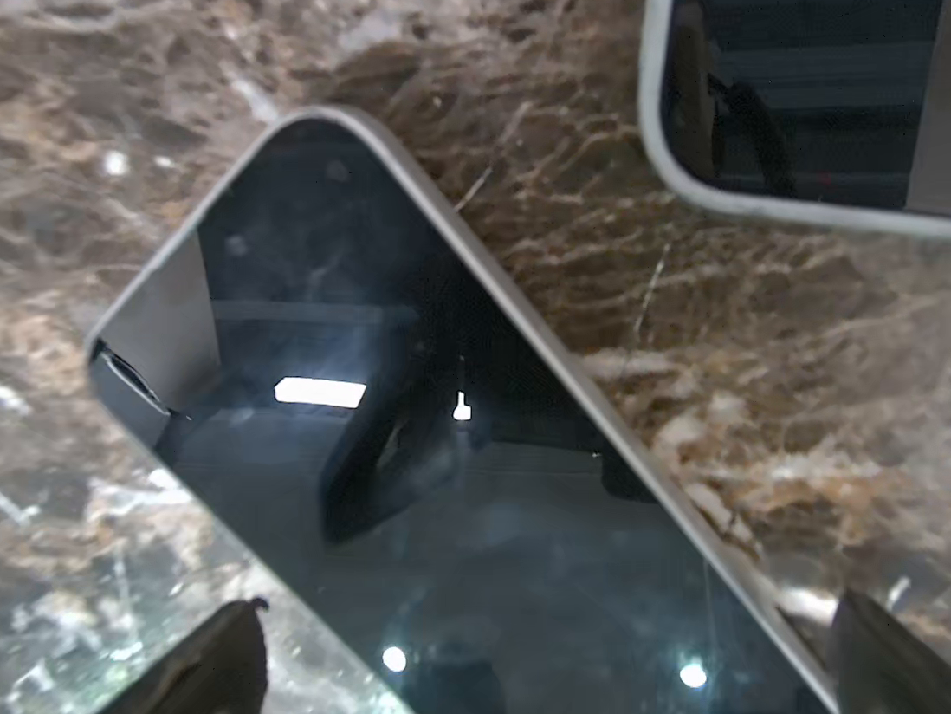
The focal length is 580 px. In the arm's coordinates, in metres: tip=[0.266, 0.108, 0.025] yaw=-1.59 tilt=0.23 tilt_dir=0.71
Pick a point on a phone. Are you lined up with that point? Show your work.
Phone: at (331, 365)
Where the gripper would land: (552, 569)
Gap right in the picture ≈ -0.036 m
Gap up in the picture ≈ 0.038 m
Picture right, in the arm's axes = (cos(yaw), sin(yaw)) = (cos(-1.59), sin(-1.59)) = (-0.019, -1.000)
Picture up, in the arm's axes = (-sin(yaw), cos(yaw)) = (1.000, -0.019)
Move = gap right × picture right + gap up × picture up = -0.036 × (-0.019, -1.000) + 0.038 × (1.000, -0.019) = (0.039, 0.035) m
Target = tip + move = (0.266, 0.108) + (0.039, 0.035) = (0.305, 0.143) m
Distance to move = √(0.039² + 0.035²) = 0.052 m
Lined up (within 0.02 m)? 0.052 ≥ 0.02, so no
